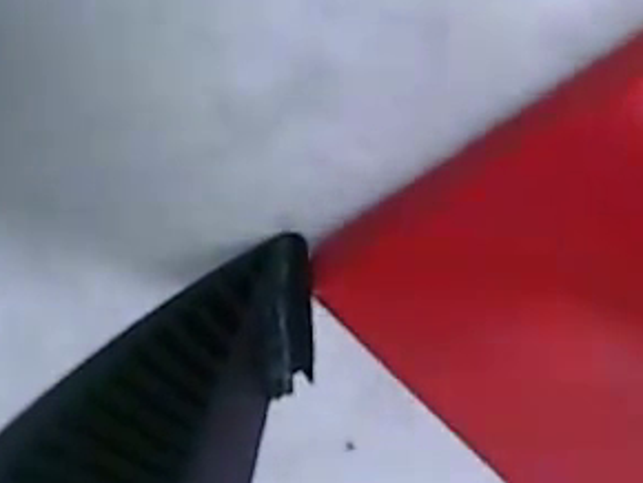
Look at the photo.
**Question:** Say the depth of the point at (211, 167).
a. 2.7 centimetres b. 24.6 centimetres c. 11.7 centimetres d. 5.6 centimetres
**Answer:** c. 11.7 centimetres

**Question:** Measure how far the point at (231, 244) and the point at (211, 167) are from each other. (Unit: cm)
**Answer:** 1.1 centimetres

**Question:** Looking at this photo, what's the depth of the point at (111, 25)?
a. 41.7 centimetres b. 10.8 centimetres c. 5.5 centimetres d. 21.2 centimetres
**Answer:** b. 10.8 centimetres

**Question:** How far from the camera would you say the point at (114, 173) is?
a. 54.5 centimetres b. 116.7 centimetres c. 25.4 centimetres d. 11.9 centimetres
**Answer:** d. 11.9 centimetres

**Question:** How far off is the point at (360, 96) from the point at (395, 1) (cm)?
**Answer:** 1.2 centimetres

**Question:** what is distance of the point at (360, 96) to the camera
a. 5.6 centimetres b. 22.2 centimetres c. 11.2 centimetres
**Answer:** c. 11.2 centimetres

**Question:** What's the camera depth reading for the point at (231, 244)?
a. 25.5 centimetres b. 52.5 centimetres c. 108.1 centimetres d. 12.4 centimetres
**Answer:** d. 12.4 centimetres

